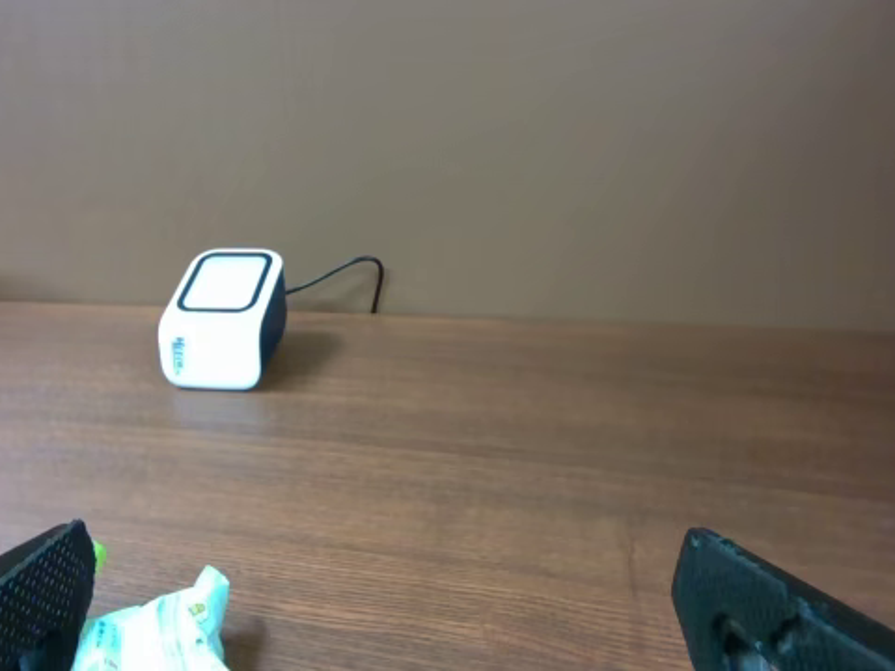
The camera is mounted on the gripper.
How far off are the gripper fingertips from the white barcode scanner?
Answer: Approximately 42.1 cm
